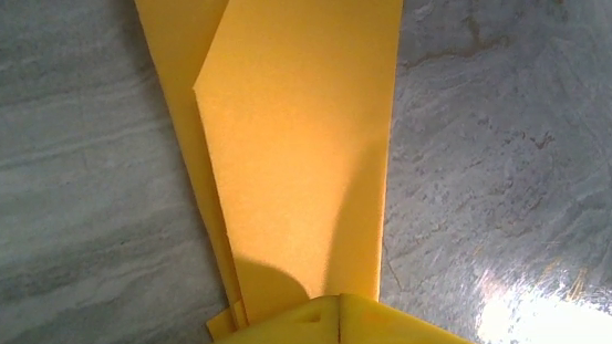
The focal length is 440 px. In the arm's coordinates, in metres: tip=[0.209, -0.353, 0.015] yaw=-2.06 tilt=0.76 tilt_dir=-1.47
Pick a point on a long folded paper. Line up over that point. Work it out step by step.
Long folded paper: at (303, 113)
Going straight down, the gripper lands at: (327, 316)
Error right in the picture ≈ -0.009 m
Error up in the picture ≈ 0.044 m
Picture right, in the arm's axes = (cos(yaw), sin(yaw)) = (cos(-2.06), sin(-2.06)) = (-0.470, -0.883)
Picture up, in the arm's axes = (-sin(yaw), cos(yaw)) = (0.883, -0.470)
Move = error right × picture right + error up × picture up = -0.009 × (-0.470, -0.883) + 0.044 × (0.883, -0.470) = (0.043, -0.013) m
New position = tip + move = (0.209, -0.353) + (0.043, -0.013) = (0.252, -0.366) m
Length of the move = √(0.043² + (-0.013)²) = 0.045 m
Already lined up (within 0.02 m)? 0.045 ≥ 0.02, so no
